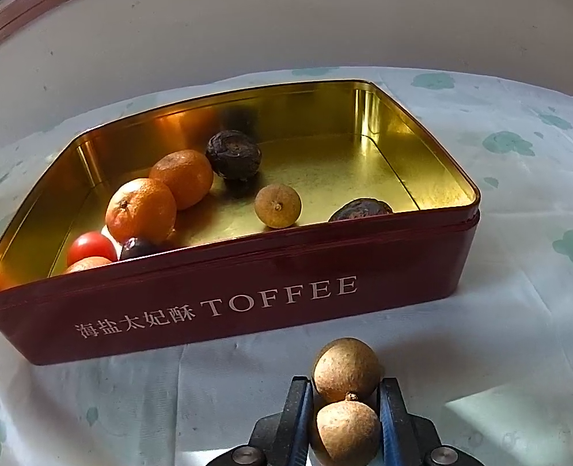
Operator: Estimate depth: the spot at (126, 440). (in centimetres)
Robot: 11.3 cm.
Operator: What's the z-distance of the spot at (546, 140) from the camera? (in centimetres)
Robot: 28.3 cm.
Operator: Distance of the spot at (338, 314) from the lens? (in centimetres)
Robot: 14.6 cm.
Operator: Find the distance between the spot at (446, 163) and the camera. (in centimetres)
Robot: 15.1 cm.
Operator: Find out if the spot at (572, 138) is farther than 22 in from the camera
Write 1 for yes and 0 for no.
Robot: 0
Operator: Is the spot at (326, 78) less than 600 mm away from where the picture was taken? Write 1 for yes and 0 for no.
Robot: 1
